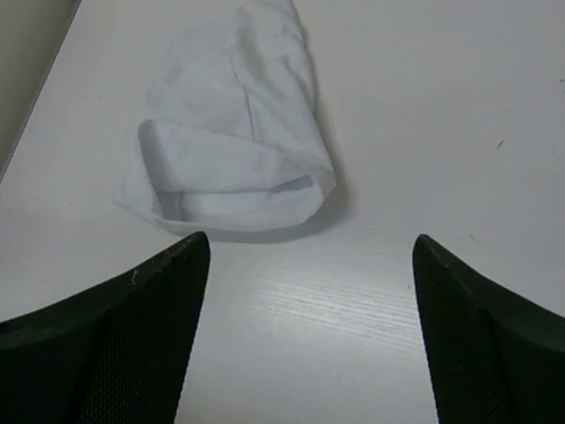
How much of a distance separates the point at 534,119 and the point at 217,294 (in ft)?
1.199

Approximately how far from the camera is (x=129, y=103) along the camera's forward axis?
0.712m

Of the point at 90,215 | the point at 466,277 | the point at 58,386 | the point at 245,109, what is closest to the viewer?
the point at 58,386

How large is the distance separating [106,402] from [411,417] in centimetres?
36.6

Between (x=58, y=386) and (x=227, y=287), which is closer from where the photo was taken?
(x=58, y=386)

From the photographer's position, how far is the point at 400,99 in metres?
0.499

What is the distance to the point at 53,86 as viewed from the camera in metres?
0.821

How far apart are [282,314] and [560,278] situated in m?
0.255

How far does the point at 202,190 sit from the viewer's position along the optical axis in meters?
0.580

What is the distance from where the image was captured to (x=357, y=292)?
1.493 feet

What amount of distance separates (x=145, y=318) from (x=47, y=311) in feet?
0.060

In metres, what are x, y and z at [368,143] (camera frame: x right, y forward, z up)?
(0.091, 0.501, 0.072)

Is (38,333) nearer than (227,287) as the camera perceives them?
Yes

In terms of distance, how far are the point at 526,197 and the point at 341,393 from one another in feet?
0.785

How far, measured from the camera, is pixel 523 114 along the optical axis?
431 mm

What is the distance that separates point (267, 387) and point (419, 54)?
378 mm

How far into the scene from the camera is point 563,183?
39.5 centimetres

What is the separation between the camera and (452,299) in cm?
10.0

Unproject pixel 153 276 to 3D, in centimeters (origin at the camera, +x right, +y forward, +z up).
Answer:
(-2.8, 11.1, -1.4)

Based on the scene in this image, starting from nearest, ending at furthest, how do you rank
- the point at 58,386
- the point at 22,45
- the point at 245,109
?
the point at 58,386, the point at 245,109, the point at 22,45

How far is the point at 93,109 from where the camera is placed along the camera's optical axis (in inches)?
29.43

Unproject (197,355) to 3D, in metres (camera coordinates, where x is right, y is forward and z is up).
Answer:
(-0.086, 0.516, -0.148)
